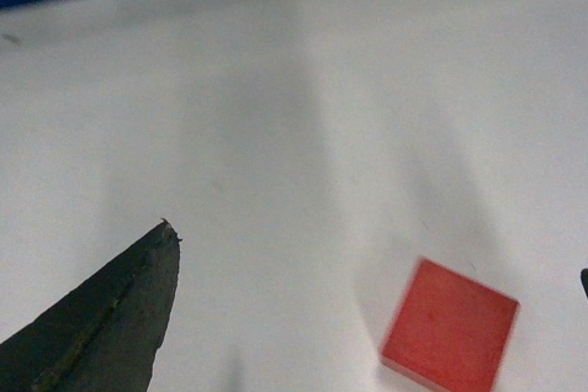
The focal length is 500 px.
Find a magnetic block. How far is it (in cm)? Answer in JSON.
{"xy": [446, 339], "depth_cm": 17.4}
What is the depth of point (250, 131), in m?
0.271
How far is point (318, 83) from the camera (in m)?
0.286
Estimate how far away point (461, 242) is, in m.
0.226
